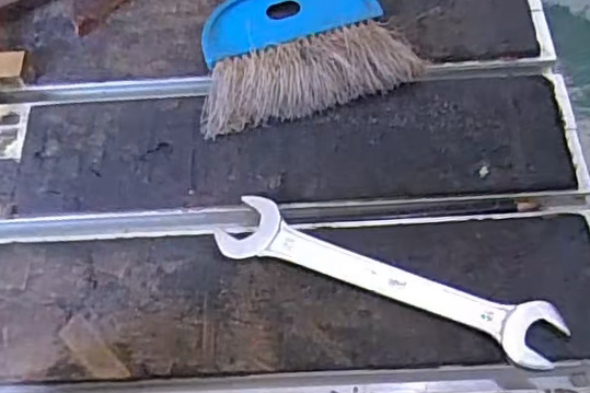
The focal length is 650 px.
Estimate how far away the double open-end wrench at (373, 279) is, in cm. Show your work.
Edges: (214, 236), (554, 364)
Real size across the view ≈ 20.2 cm
Apparent size = √((554 − 214)² + (364 − 236)²) = 363 px
Depth = focal length × real size / apparent size = 650 × 20.2 / 363 = 36.2 cm
